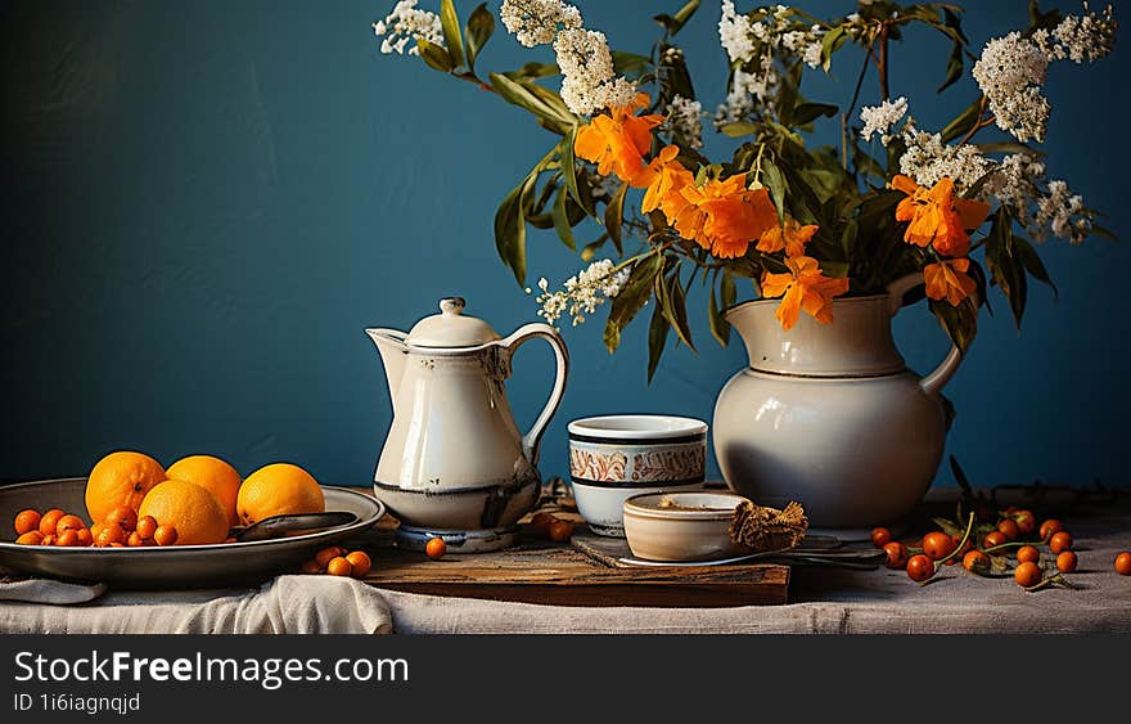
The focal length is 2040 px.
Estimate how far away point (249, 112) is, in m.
2.324
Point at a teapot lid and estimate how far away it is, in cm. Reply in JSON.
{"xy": [451, 328], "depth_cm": 184.6}
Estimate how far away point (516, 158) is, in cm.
231.4
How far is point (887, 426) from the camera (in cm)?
185.6
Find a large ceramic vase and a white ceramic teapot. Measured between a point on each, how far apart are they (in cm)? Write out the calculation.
Large ceramic vase: at (832, 416), depth ≈ 185.3 cm
White ceramic teapot: at (458, 431), depth ≈ 181.5 cm
Offset across the image ≈ 33.9 cm
Depth offset = 185.3 − 181.5 = 3.8 cm
Straight-line distance = √(offset across the image² + depth offset²) = √(33.9² + 3.8²) = 34.1 cm
